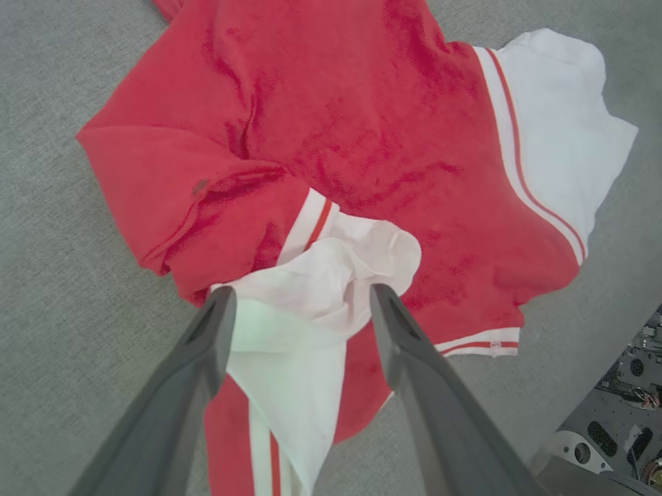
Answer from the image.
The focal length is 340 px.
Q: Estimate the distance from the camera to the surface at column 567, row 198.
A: 232 mm
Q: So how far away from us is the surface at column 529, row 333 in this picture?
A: 226 mm
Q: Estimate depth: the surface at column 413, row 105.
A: 215 mm
